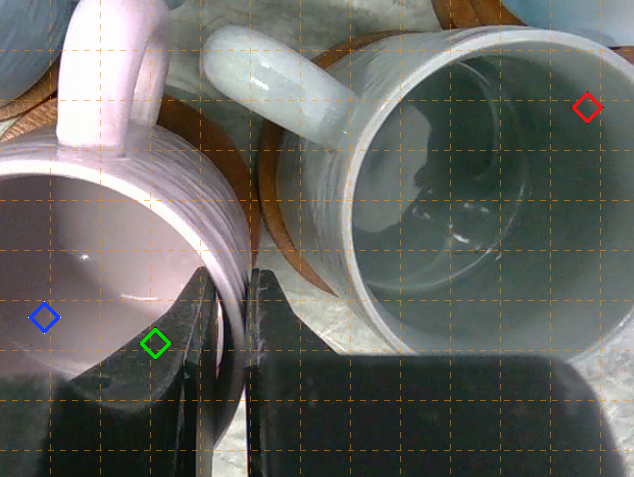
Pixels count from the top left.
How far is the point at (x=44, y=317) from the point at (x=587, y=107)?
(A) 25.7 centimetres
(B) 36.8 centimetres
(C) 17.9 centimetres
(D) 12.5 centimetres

C

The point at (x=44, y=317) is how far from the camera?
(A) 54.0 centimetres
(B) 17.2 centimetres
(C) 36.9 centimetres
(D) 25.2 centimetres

B

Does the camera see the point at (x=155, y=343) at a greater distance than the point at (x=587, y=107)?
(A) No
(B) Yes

A

